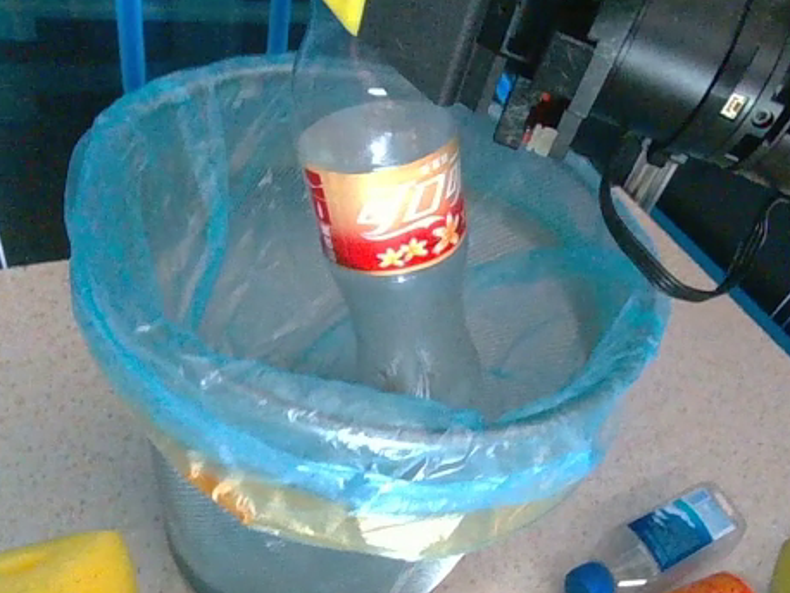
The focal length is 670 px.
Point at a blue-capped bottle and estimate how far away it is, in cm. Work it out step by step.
Pixel: (690, 531)
Opposite edges: (635, 519), (670, 586)
Apparent size = √((670 - 635)² + (586 - 519)²) = 76 px
True size ≈ 5.4 cm
Distance from the camera = focal length × true size / apparent size = 670 × 5.4 / 76 = 47.6 cm
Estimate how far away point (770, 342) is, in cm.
79.4
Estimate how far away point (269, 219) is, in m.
0.430
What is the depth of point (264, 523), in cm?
25.5
